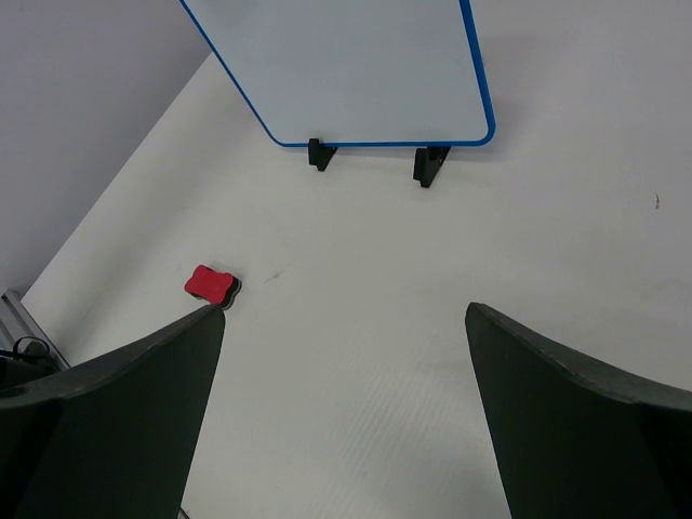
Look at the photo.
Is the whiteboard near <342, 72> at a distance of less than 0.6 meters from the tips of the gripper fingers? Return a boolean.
true
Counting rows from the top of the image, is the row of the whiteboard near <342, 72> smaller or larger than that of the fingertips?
smaller
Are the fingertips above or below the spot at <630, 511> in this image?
above
